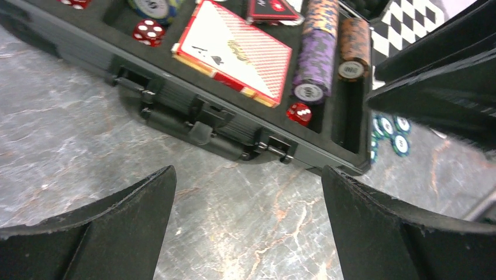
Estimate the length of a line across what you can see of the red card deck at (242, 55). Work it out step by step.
Physical size ≈ 8.9 cm
Opposite edges: (187, 26), (285, 78)
Size in the image = √((285 - 187)² + (78 - 26)²) = 111 px
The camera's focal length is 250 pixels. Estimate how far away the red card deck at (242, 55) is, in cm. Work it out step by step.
Distance from the camera = focal length × physical size / size in the image = 250 × 8.9 / 111 = 20.0 cm
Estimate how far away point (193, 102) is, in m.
0.197
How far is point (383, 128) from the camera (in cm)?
36.5
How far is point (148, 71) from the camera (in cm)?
17.6
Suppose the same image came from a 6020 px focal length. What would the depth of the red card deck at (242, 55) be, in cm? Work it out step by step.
Distance from the camera = focal length × physical size / size in the image = 6020 × 8.9 / 111 = 482.7 cm
